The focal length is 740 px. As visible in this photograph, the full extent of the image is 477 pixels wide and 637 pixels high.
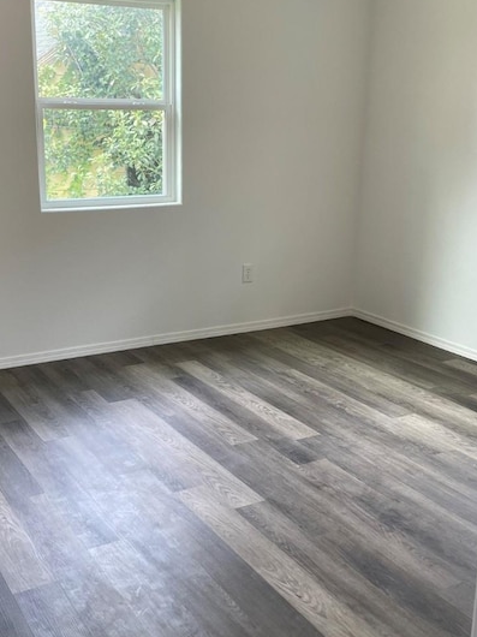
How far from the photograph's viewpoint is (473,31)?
431 centimetres

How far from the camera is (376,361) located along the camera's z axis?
4.52m

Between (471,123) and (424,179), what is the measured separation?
482 mm

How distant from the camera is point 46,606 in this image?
220cm

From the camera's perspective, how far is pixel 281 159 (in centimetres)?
486

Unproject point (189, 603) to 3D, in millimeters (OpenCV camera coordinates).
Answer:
(-148, 851, 2231)

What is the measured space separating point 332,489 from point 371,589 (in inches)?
24.6

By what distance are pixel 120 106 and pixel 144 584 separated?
2.81 metres

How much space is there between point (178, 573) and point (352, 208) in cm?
349

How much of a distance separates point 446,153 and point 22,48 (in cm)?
256

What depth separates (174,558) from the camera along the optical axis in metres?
2.45

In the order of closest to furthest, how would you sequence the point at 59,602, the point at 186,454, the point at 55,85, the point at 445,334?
1. the point at 59,602
2. the point at 186,454
3. the point at 55,85
4. the point at 445,334

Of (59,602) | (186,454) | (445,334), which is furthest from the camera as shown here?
(445,334)

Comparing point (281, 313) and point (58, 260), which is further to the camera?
point (281, 313)

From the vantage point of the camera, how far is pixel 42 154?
4.05 meters

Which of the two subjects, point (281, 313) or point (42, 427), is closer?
point (42, 427)

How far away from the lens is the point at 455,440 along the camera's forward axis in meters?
3.42

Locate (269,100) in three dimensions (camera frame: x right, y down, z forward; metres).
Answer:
(0.20, -1.39, 4.70)

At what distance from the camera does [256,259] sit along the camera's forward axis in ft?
16.3

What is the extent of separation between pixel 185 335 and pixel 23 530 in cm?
233

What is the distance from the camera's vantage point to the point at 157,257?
4.55 metres

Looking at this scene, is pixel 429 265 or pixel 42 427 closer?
pixel 42 427

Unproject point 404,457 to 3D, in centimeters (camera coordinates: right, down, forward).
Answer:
(71, 60, 325)
